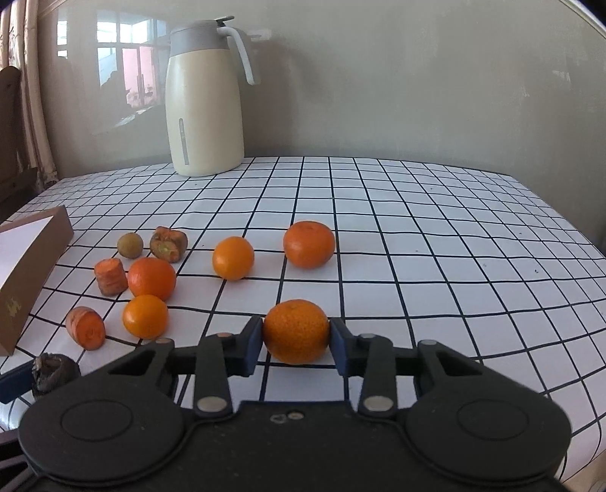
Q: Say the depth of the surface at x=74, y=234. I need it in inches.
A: 12.0 inches.
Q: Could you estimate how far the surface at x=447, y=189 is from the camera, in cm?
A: 39.9 centimetres.
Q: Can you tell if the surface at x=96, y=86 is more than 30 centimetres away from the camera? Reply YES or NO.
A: YES.
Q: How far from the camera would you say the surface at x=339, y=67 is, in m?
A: 0.445 metres.
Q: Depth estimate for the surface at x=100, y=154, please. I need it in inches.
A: 22.0 inches.
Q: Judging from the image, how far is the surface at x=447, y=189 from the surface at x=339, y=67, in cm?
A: 30.2 centimetres.
